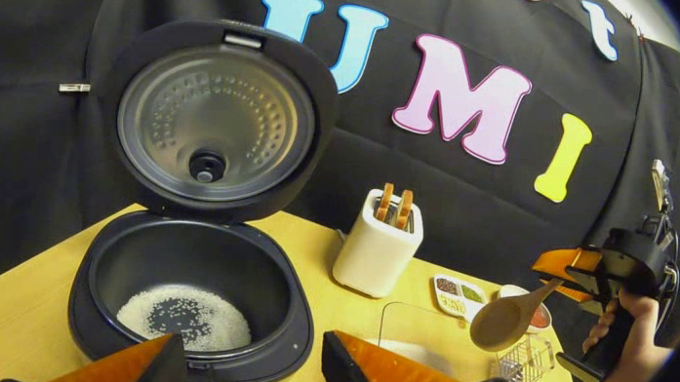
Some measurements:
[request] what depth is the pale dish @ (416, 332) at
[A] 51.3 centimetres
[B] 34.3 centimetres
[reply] [A] 51.3 centimetres
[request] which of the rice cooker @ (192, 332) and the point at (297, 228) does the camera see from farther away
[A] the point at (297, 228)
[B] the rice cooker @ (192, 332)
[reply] [A] the point at (297, 228)
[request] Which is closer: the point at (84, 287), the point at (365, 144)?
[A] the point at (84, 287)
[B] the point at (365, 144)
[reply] [A] the point at (84, 287)
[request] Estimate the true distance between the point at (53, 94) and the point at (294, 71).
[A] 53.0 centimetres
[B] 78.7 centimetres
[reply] [B] 78.7 centimetres
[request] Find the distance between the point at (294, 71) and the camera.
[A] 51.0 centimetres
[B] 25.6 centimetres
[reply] [B] 25.6 centimetres
